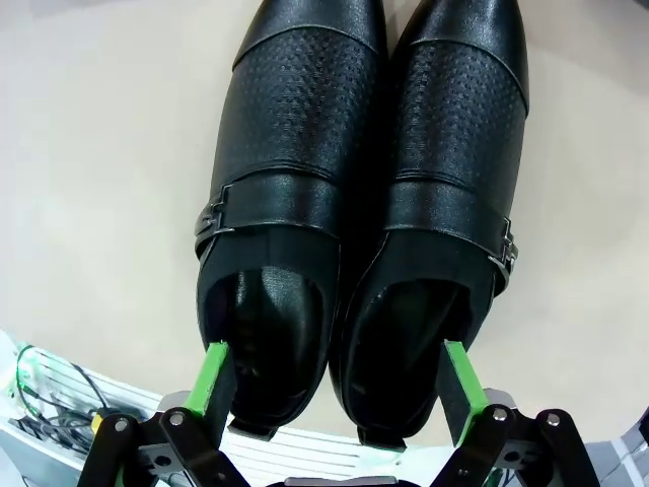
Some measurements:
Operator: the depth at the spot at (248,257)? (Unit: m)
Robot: 0.143 metres.
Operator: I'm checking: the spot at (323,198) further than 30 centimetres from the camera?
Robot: No.
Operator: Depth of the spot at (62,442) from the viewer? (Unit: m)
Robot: 0.554 metres.
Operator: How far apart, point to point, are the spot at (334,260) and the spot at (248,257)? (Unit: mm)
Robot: 34 millimetres.
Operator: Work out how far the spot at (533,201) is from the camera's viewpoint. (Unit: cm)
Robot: 21.1 centimetres.
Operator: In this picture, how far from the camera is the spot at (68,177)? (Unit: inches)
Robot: 9.1 inches.
